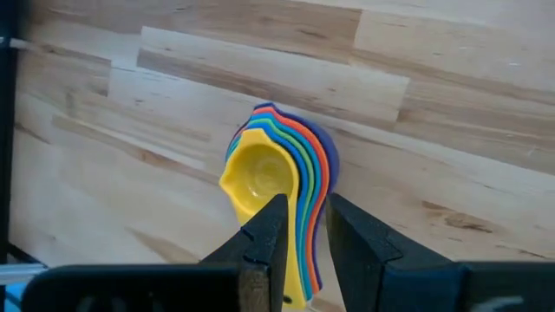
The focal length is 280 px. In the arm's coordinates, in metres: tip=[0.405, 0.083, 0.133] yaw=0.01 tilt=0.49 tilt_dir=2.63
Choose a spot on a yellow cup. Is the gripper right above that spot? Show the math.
Yellow cup: at (259, 180)
Going straight down, the gripper lands at: (365, 161)
Offset right in the picture ≈ -0.062 m
Offset up in the picture ≈ -0.010 m
Picture right, in the arm's axes = (cos(yaw), sin(yaw)) = (cos(0.01), sin(0.01)) = (1.000, 0.010)
Picture up, in the arm's axes = (-sin(yaw), cos(yaw)) = (-0.010, 1.000)
Move = offset right × picture right + offset up × picture up = -0.062 × (1.000, 0.010) + (-0.010) × (-0.010, 1.000) = (-0.062, -0.011) m
Target = tip + move = (0.405, 0.083) + (-0.062, -0.011) = (0.343, 0.072) m
Distance to move = √((-0.062)² + (-0.011)²) = 0.063 m
Lined up (within 0.02 m)? 0.063 ≥ 0.02, so no
